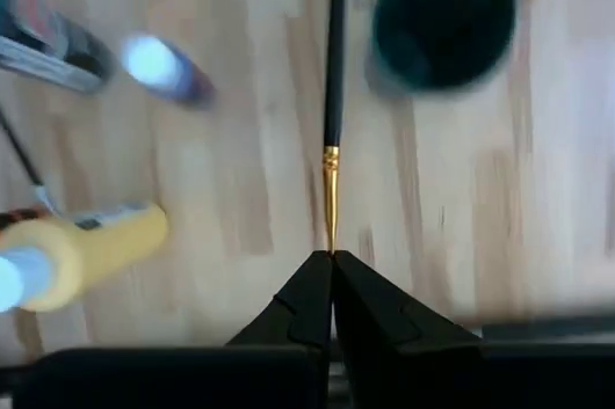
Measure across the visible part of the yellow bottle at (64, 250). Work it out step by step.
Physical size ≈ 4.5 cm
Endpoints: (59, 217), (72, 300)
Apparent size = √((72 - 59)² + (300 - 217)²) = 84 px
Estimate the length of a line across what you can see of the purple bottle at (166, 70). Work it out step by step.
Physical size ≈ 3.1 cm
Endpoints: (152, 91), (180, 52)
Apparent size = √((180 - 152)² + (91 - 52)²) = 48 px
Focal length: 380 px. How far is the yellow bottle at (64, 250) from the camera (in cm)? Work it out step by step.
Depth = focal length · physical size / apparent size = 380 · 4.5 / 84 = 20.4 cm
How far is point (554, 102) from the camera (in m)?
0.318
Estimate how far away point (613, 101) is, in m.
0.318
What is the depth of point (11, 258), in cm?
16.9
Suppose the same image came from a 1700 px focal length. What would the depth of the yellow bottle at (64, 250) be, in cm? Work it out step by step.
Depth = focal length · physical size / apparent size = 1700 · 4.5 / 84 = 91.1 cm
